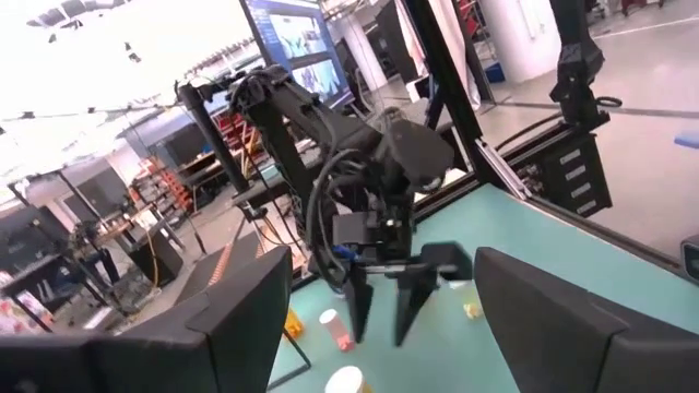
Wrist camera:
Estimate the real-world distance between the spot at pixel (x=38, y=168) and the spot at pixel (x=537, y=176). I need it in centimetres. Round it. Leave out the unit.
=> 523
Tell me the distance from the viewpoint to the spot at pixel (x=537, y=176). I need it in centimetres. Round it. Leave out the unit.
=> 76
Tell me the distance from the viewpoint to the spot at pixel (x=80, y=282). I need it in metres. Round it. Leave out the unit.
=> 3.69
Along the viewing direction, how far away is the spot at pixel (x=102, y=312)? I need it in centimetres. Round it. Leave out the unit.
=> 363
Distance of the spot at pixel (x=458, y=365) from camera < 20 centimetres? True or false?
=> false
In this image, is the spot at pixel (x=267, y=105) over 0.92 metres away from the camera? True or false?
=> false
